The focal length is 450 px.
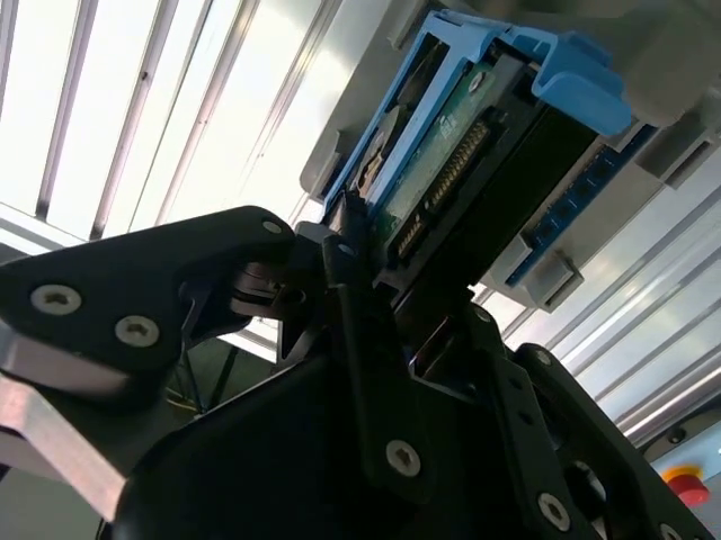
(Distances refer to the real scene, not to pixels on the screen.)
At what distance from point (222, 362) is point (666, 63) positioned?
1.458m

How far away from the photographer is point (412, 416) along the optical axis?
0.239 feet

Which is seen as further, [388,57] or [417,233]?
[388,57]

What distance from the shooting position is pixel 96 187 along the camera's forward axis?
315 mm

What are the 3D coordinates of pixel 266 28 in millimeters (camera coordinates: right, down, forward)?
(-54, -140, 259)

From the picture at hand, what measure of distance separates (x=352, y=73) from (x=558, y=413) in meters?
0.230

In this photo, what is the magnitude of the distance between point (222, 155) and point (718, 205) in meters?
0.341

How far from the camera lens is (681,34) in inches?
4.93

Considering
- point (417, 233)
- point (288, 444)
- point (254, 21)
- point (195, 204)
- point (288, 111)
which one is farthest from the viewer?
point (195, 204)

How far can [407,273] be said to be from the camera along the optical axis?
0.386 ft

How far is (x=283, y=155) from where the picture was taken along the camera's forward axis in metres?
0.299

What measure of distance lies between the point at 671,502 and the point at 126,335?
0.106m

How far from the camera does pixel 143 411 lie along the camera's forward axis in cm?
6.7

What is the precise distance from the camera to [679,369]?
384 mm

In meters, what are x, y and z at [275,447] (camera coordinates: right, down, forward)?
(-0.012, 0.026, 0.065)

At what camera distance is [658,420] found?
1.365ft

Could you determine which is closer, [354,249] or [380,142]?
[354,249]

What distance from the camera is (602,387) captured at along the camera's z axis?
1.310 ft

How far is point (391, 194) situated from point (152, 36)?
0.209 m

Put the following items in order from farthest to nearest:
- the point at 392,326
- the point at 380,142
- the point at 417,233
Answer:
the point at 380,142, the point at 417,233, the point at 392,326

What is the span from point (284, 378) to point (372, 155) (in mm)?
136

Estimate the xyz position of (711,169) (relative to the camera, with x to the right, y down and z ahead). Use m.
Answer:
(0.233, -0.065, 0.291)

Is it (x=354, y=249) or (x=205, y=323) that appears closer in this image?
(x=205, y=323)
